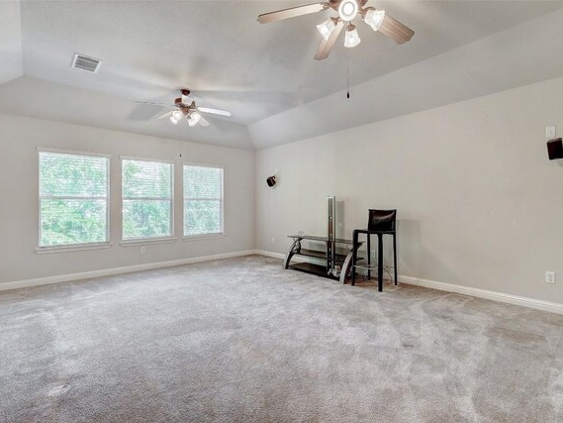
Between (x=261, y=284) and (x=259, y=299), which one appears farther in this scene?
(x=261, y=284)

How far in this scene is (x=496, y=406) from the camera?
1734mm

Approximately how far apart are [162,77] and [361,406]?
14.1 feet

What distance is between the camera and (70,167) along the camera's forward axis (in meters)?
4.96

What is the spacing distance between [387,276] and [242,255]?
3594 mm

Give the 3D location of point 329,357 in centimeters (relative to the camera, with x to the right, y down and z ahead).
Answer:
(39, 117, 234)

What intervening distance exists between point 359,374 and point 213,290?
2661mm

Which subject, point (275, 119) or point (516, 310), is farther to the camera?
point (275, 119)

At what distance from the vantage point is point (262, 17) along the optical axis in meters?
2.12

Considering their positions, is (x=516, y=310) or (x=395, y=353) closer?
(x=395, y=353)

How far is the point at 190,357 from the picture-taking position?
7.87 feet

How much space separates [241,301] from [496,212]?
11.2 ft

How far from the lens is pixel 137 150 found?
18.4ft

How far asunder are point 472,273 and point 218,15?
4.24 metres

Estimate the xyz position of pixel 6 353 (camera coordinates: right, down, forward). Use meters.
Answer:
(-2.29, 1.18, 2.51)

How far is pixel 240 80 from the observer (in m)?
4.12

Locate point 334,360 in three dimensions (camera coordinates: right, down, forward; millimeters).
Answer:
(425, 1172, 2293)

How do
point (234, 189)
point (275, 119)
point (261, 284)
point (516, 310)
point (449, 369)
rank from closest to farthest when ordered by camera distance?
point (449, 369) < point (516, 310) < point (261, 284) < point (275, 119) < point (234, 189)

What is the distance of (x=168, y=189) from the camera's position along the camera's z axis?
6.06 metres

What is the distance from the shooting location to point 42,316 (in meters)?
3.33

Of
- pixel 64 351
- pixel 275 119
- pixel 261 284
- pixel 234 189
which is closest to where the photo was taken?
pixel 64 351

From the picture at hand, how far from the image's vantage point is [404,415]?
167cm

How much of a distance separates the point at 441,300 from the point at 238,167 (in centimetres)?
514
